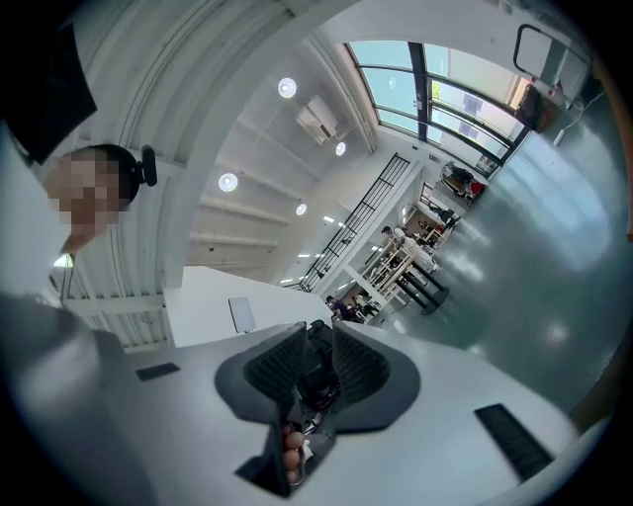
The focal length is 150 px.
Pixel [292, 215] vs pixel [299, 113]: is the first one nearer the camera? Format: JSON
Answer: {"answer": false}
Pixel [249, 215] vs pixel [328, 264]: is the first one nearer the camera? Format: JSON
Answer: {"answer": true}
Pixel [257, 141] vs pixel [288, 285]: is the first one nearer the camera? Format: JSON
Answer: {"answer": true}
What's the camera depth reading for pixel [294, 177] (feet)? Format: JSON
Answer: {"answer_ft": 20.7}
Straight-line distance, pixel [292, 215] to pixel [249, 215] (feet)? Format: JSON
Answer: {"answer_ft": 7.9}
